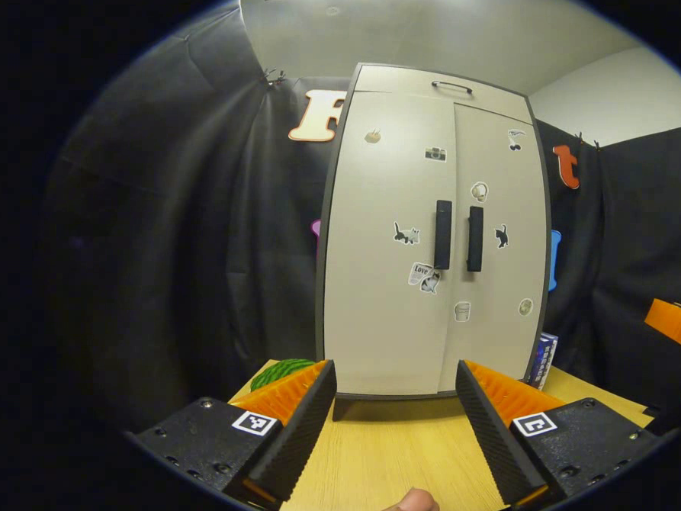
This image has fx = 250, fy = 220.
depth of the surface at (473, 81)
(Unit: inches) About 17.3 inches.
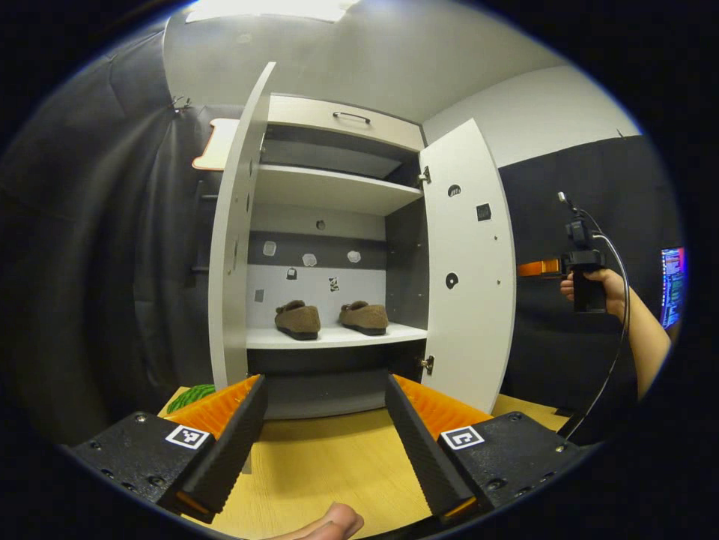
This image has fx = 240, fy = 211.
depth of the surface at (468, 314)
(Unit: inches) About 18.4 inches.
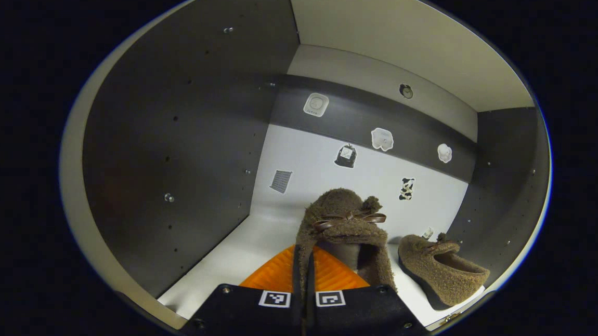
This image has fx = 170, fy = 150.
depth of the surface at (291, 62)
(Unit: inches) About 9.9 inches.
